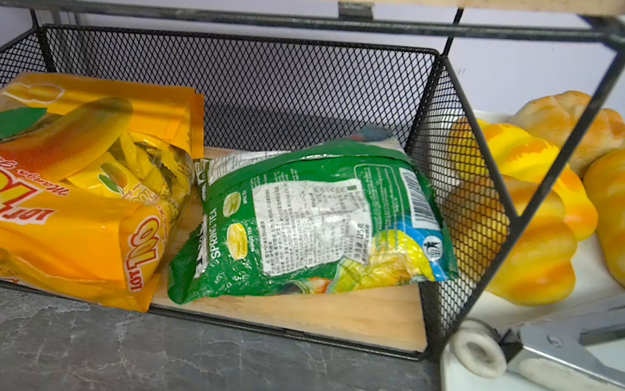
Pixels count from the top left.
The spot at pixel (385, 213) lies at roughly 21.4 centimeters from the camera.
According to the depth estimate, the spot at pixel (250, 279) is 19.5 centimeters from the camera.
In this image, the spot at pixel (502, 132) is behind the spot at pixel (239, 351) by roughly 14.1 centimeters.
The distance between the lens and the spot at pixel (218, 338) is 21.3 centimeters.
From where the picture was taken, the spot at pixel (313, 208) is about 20.7 centimeters away.
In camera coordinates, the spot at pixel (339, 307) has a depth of 22.7 centimeters.
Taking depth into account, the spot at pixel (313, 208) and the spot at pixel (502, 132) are 20.8 centimeters apart.
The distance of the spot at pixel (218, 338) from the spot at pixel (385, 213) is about 11.1 centimeters.
